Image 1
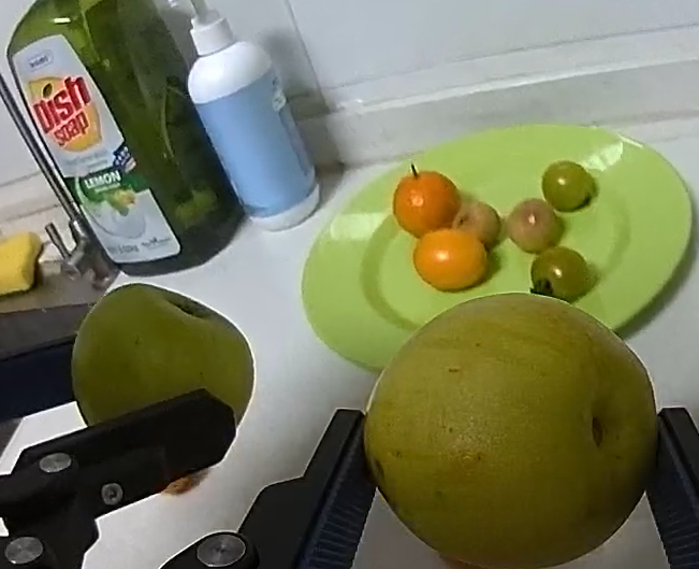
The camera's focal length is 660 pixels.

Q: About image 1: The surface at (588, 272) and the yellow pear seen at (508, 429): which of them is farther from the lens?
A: The surface at (588, 272).
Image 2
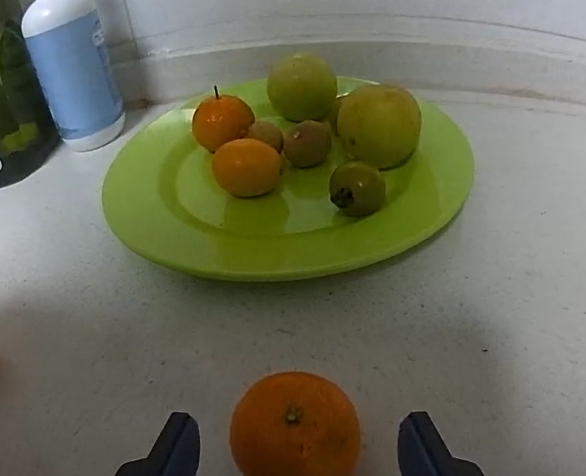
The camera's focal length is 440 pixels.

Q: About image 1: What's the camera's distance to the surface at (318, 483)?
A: 10.1 cm.
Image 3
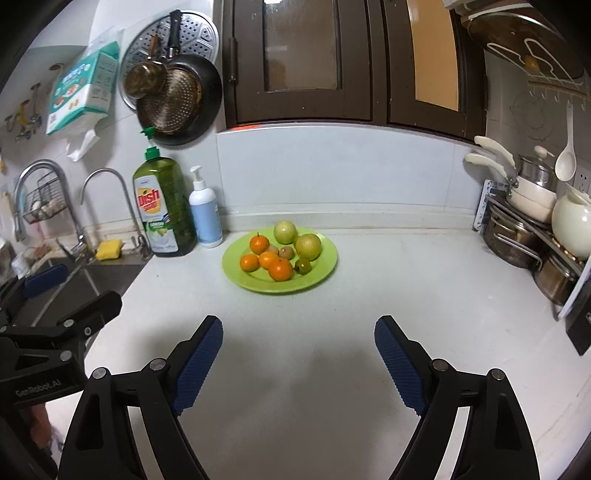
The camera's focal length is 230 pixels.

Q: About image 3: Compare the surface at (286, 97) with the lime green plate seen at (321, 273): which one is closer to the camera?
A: The lime green plate seen at (321, 273).
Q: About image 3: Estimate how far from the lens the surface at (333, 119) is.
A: 49.2 cm.
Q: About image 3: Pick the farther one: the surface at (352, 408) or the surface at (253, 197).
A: The surface at (253, 197).
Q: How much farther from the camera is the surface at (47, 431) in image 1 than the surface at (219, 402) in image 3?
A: 19.2 cm.
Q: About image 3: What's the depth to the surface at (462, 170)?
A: 47.8 cm.
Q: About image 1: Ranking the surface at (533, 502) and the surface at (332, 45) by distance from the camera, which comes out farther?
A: The surface at (332, 45).
